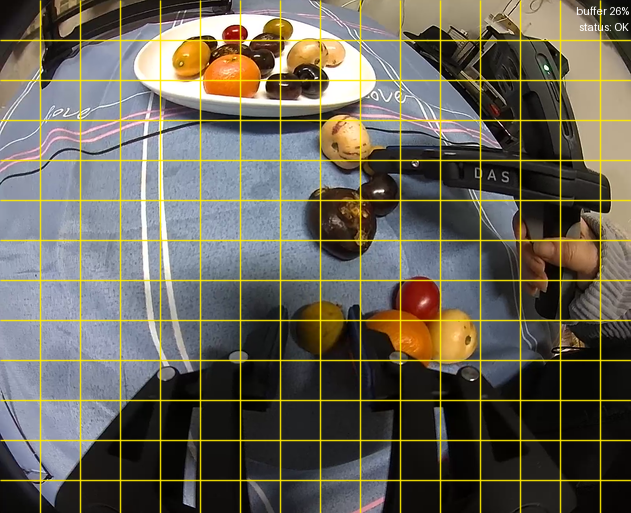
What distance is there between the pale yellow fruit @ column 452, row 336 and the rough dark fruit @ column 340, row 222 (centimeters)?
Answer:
Around 9.5 centimeters
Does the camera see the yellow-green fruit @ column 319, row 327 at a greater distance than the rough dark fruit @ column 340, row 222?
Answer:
No
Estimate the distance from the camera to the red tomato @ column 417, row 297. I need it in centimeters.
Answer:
Around 13.3 centimeters
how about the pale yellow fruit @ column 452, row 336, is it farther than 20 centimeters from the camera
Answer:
No
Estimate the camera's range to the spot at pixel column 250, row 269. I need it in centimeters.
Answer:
Around 13.3 centimeters
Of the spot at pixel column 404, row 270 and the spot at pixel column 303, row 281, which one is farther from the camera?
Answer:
The spot at pixel column 404, row 270
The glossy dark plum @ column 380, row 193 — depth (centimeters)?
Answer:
Around 16.1 centimeters
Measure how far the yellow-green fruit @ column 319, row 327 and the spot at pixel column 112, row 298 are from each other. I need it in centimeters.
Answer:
Around 11.8 centimeters
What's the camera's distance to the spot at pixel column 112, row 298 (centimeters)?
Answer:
Around 9.9 centimeters
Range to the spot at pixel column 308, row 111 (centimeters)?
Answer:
Around 16.4 centimeters
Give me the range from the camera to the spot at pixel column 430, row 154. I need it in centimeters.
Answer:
Around 12.5 centimeters
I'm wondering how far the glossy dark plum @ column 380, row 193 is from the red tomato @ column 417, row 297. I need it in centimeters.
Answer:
Around 7.5 centimeters
